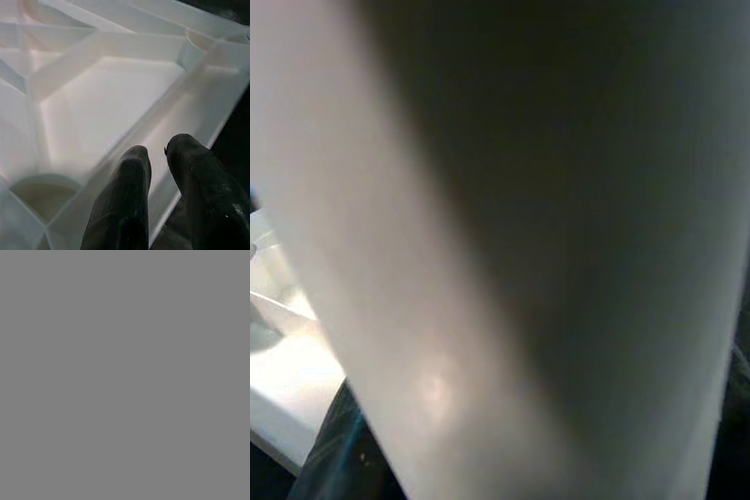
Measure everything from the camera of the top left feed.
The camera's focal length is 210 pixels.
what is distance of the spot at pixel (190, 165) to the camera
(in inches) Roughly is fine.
Approximately 3 in.
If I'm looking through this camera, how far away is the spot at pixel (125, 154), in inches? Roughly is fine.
About 3 in.
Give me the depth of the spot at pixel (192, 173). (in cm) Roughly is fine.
Around 7 cm.
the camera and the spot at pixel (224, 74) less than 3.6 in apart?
no
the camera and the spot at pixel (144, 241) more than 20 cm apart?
no
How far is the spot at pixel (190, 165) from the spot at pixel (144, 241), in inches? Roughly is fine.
My estimate is 1 in.
